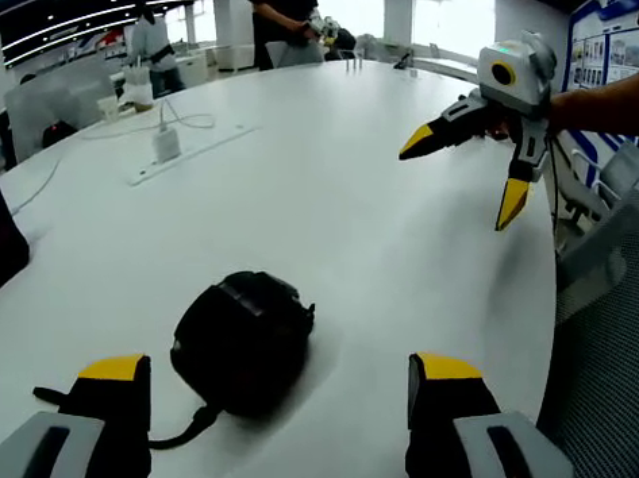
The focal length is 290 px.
the tape measure at [243, 340]-to-surface at [235, 436] depth gap:
2.7 cm.
the surface at [257, 115] → the surface at [81, 50] length:
644.0 cm.
camera proximity the surface at [120, 155] vs the surface at [141, 265]:
The surface at [141, 265].
depth reading for the surface at [149, 47]:
202.8 cm.
proximity winner the surface at [81, 50] vs the surface at [257, 115]:
The surface at [257, 115].
the surface at [215, 76] depth (from camera):
467.4 cm.
